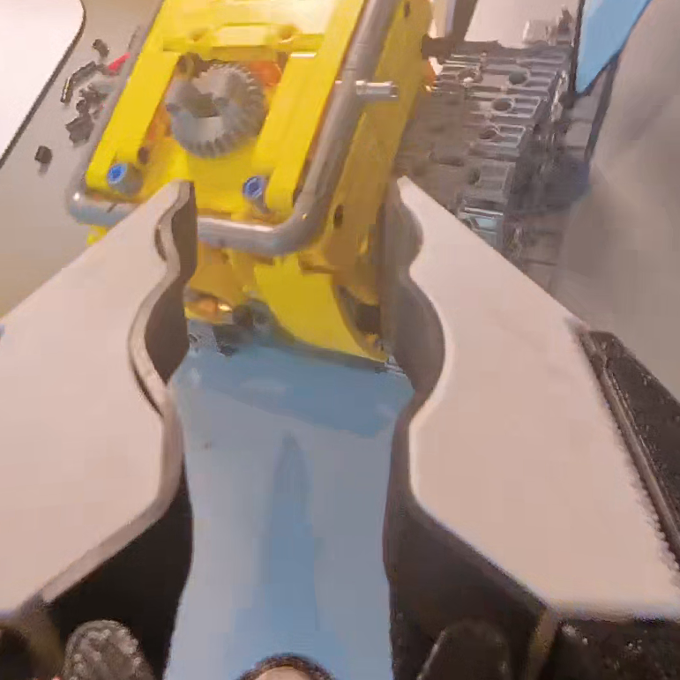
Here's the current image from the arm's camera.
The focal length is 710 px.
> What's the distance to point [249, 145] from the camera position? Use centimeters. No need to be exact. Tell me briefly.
In camera coordinates, point [249, 145] has a depth of 19 centimeters.
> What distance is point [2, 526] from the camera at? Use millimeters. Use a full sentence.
Relative to the camera, point [2, 526] sits at a depth of 70 millimeters.
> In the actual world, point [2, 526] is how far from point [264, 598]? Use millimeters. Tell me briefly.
The 3D distance between point [2, 526] and point [264, 598] comes to 211 millimeters.
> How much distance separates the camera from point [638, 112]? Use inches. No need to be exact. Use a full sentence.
The estimated depth of point [638, 112] from the camera is 11 inches.
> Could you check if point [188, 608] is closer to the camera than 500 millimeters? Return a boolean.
True
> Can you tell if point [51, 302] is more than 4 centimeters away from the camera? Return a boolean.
True
